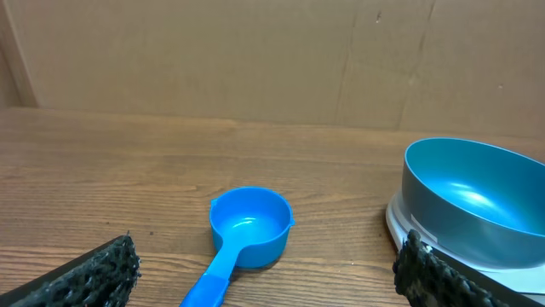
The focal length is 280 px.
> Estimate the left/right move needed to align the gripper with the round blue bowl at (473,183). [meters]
right 0.257
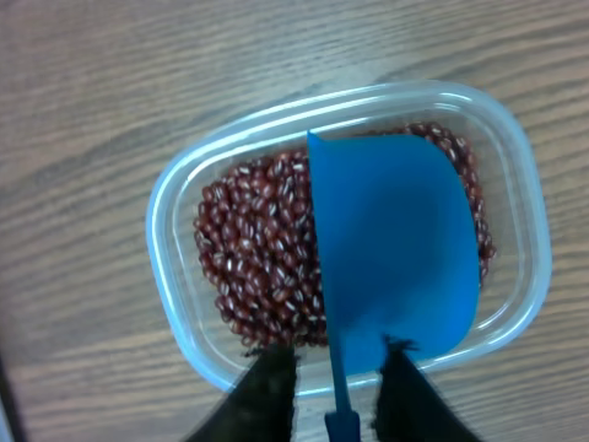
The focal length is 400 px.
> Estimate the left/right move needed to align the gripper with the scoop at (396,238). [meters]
right 0.016
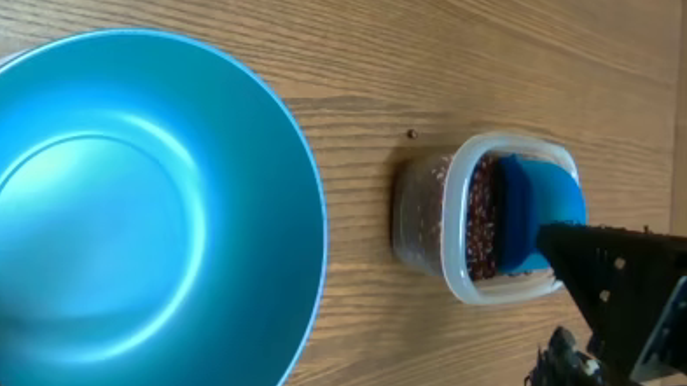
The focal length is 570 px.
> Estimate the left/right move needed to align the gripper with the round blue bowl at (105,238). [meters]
left 0.077
